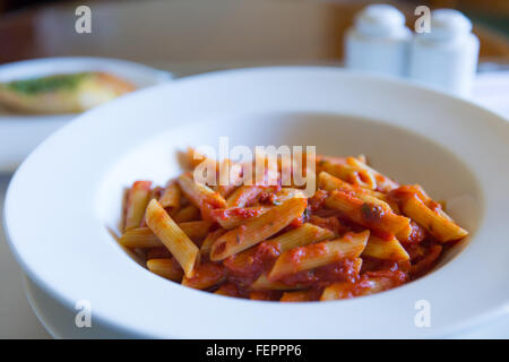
Order the penne pasta at [284, 230] and the salt shaker at [446, 53] by distance to the camera: which is closest? Format: JSON
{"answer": "penne pasta"}

Next: the spot at [137, 43] or the spot at [456, 109], which is closer to the camera? Format: JSON
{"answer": "spot at [456, 109]"}

How far is the spot at [423, 118] from me, looking through this camera (mm)? Format: JSON
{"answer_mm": 565}

The salt shaker at [446, 53] is how far from the penne pasta at [284, 230] (mm)? Format: JSON
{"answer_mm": 219}

How far does the spot at [16, 100] lie from the point of view of this shot (mm)? Format: JSON
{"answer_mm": 674}

Estimate, in the real 3D scene, the distance from the spot at [16, 100] to the spot at [423, 118]. In mm, please. Format: JSON
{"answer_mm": 317}

